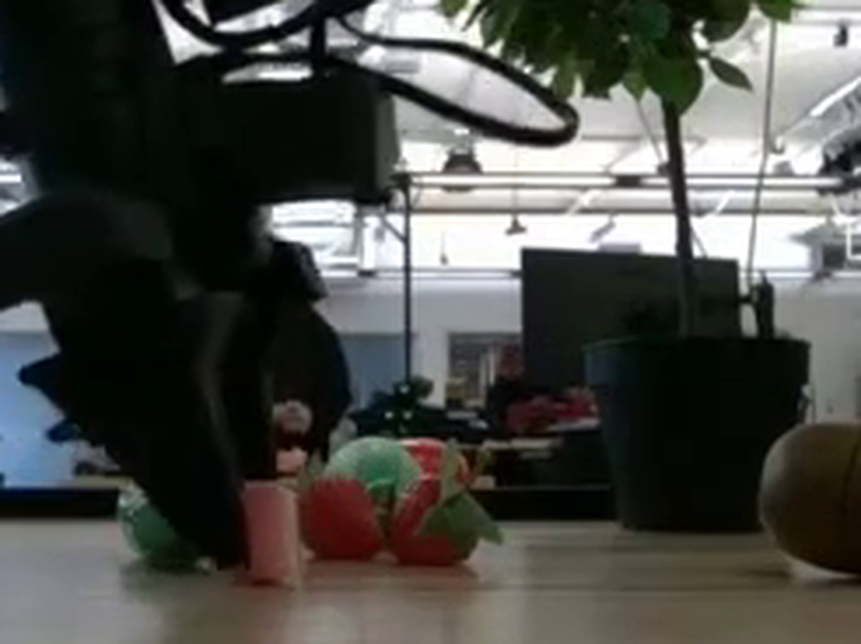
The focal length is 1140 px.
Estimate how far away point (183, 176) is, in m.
0.315
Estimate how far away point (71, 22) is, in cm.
32.6
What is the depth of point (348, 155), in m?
0.308
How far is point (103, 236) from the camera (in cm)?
25.1
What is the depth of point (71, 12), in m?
0.327
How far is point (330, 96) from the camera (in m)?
0.310
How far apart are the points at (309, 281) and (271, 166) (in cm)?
8.8
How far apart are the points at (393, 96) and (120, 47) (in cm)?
8.0
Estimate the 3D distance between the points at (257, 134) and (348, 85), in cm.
2.8
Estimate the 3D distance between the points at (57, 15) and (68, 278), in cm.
10.9
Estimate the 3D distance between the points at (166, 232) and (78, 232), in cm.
2.2
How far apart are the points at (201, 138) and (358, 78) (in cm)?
4.6
